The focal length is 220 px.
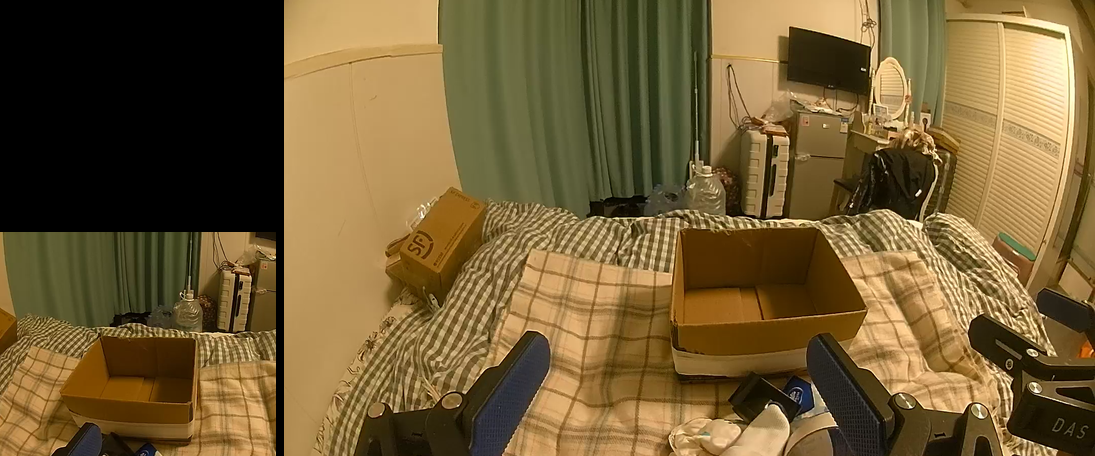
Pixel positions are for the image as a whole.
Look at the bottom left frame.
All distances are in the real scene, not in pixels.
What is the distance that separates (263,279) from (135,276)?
1.38 meters

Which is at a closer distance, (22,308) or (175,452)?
(175,452)

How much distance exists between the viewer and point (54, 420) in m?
0.44

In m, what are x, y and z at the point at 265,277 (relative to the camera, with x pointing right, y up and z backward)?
(1.122, 0.646, -1.656)

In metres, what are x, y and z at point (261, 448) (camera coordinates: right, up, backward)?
(0.202, -0.179, -0.290)

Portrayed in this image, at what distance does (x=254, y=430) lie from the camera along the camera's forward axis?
0.32 meters

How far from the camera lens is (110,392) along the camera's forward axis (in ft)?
1.59

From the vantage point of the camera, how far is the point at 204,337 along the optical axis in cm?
62.4

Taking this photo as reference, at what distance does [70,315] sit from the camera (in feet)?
5.14

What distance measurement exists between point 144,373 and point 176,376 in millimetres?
75

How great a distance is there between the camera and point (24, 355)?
59.2cm

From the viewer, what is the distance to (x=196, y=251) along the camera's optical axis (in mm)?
2108

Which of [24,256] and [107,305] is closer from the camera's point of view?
[24,256]

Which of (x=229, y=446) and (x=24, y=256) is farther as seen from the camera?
(x=24, y=256)

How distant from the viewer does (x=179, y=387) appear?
0.46 metres

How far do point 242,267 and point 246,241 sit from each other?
0.39m

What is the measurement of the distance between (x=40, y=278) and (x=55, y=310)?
0.26m
